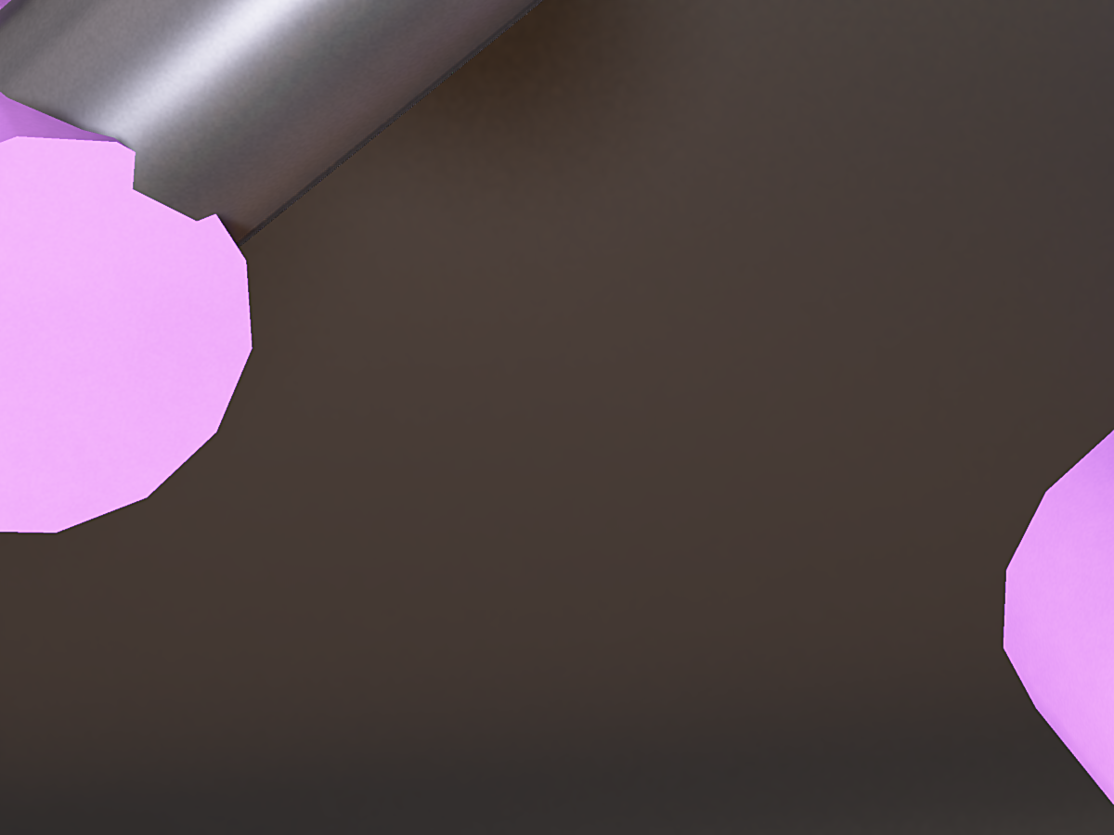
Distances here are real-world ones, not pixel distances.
1. Between point (341, 140) and point (476, 556), what's the distance?
~26.9 centimetres.
2. Check whether the distance from the camera to point (476, 556) is below 160 centimetres.
Yes.
3. Distance of point (462, 80) from the lens?
~77.1 centimetres.
4. Checking: how far is point (1104, 750) from my camera right now?
~61.2 centimetres.
5. Along the viewing direction, how far away is point (1099, 773)?
~62.2 centimetres.
